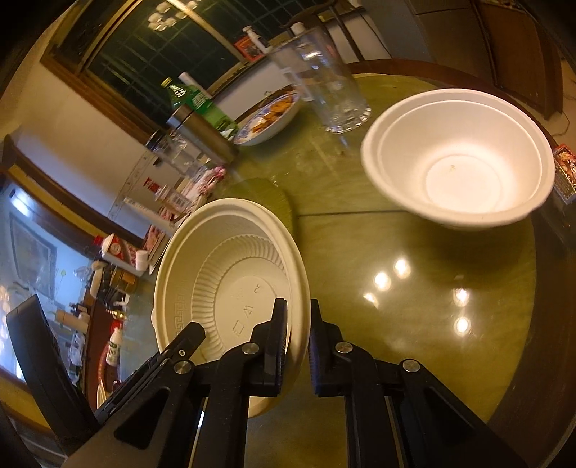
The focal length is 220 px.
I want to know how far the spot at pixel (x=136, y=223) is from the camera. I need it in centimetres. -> ~171.2 cm
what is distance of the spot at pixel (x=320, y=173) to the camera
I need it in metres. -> ~0.298 m
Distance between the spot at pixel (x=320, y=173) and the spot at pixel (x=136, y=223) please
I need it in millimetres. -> ~2091 mm
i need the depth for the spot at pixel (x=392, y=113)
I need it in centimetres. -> ~15.5 cm
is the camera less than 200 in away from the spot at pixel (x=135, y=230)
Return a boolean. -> true
